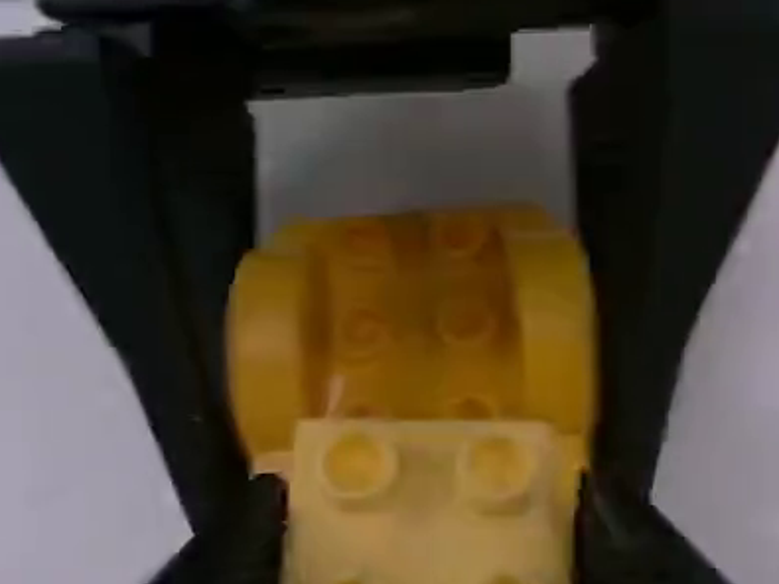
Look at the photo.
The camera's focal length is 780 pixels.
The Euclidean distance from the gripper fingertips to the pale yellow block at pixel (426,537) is 7 mm.
